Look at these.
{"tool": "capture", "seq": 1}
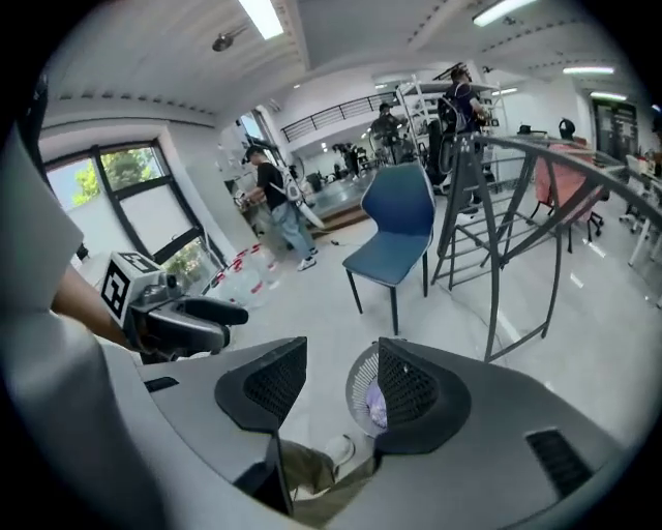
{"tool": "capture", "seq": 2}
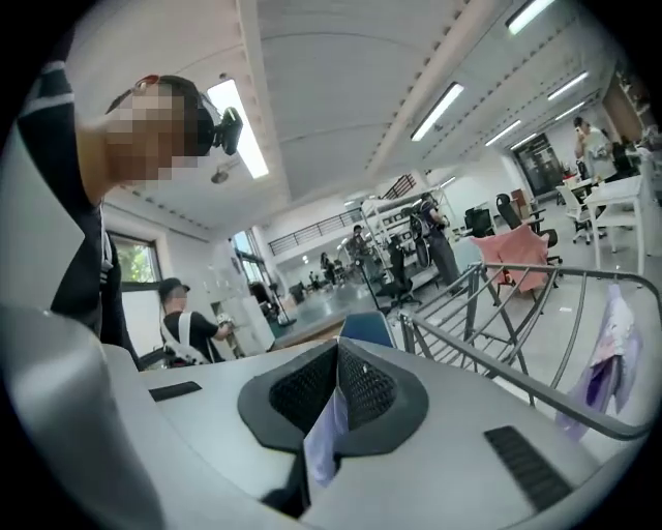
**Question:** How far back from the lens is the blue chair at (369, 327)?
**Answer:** approximately 893 mm

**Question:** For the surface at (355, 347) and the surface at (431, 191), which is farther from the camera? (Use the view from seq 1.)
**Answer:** the surface at (355, 347)

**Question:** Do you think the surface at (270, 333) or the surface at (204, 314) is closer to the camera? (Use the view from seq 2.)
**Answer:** the surface at (204, 314)

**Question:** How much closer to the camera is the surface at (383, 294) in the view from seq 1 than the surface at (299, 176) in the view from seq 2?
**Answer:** 1431 mm

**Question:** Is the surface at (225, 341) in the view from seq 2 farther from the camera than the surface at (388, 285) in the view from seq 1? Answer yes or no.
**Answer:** yes

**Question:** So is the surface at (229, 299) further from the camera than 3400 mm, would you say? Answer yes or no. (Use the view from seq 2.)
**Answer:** no

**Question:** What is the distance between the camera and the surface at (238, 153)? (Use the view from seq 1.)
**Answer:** approximately 1800 mm

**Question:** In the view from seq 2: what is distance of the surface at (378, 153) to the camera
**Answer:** approximately 2666 mm

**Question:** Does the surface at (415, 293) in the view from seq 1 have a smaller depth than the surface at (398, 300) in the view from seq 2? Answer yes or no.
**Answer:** yes

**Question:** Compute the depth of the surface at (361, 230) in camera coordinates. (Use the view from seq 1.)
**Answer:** approximately 2132 mm

